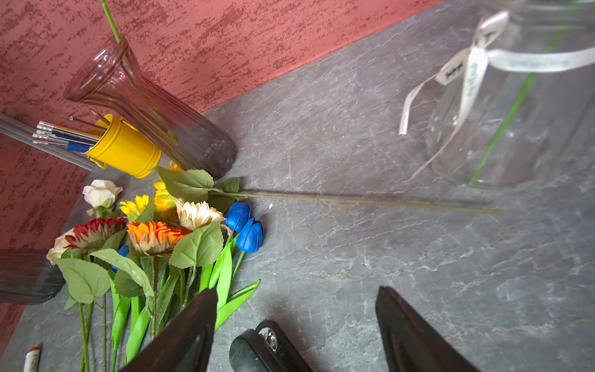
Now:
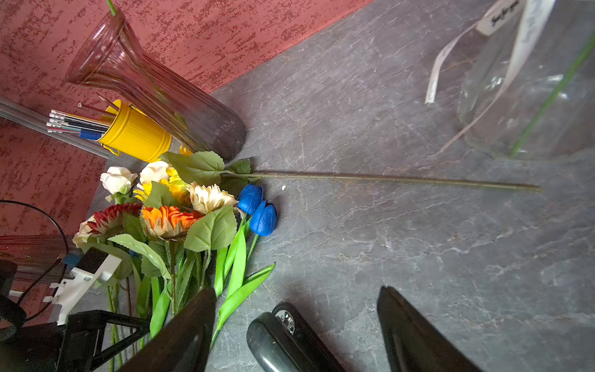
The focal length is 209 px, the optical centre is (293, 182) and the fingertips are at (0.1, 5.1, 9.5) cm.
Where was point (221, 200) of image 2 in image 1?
[209, 216]
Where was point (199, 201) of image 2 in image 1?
[187, 217]
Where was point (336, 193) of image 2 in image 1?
[320, 213]
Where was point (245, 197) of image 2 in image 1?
[233, 215]
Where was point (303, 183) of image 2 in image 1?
[290, 202]
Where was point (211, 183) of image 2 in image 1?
[200, 199]
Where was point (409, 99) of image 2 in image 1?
[386, 130]
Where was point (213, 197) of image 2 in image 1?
[201, 213]
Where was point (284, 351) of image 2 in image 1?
[267, 368]
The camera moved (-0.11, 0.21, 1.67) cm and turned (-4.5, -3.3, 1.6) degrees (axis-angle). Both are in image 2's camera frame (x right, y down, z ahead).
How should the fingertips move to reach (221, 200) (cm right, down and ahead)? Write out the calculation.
Match in image 1: (209, 216)
Lens distortion: small
Corrected for the turn = (209, 216) rotated by (4.5, 3.3, -1.6) degrees = (224, 201)
Shift in x = 224 - 221 = 3 px, too small to triangulate
Depth by eye ~ 28.3 cm
Right of the camera = (x - centre x) * depth / focal length = (221 - 293) * 28.3 / 209 = -9.7 cm
Down from the camera = (y - centre y) * depth / focal length = (200 - 182) * 28.3 / 209 = 2.4 cm
From the fingertips = (right, down, depth) - fingertips = (-9.7, 2.4, 28.3) - (0.1, 5.1, 9.5) = (-9.8, -2.7, 18.8) cm
Would closing now pinch that exact spot? no
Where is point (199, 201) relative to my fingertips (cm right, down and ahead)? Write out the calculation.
Match in image 1: (187, 217)
Lens distortion: small
Corrected for the turn = (187, 217) rotated by (4.5, 3.3, -1.6) degrees = (203, 202)
Shift in x = 203 - 199 = 4 px, too small to triangulate
Depth by eye ~ 28.5 cm
Right of the camera = (x - centre x) * depth / focal length = (199 - 293) * 28.5 / 209 = -12.8 cm
Down from the camera = (y - centre y) * depth / focal length = (201 - 182) * 28.5 / 209 = 2.6 cm
From the fingertips = (right, down, depth) - fingertips = (-12.8, 2.6, 28.5) - (0.1, 5.1, 9.5) = (-12.9, -2.5, 19.0) cm
Would closing now pinch that exact spot? no
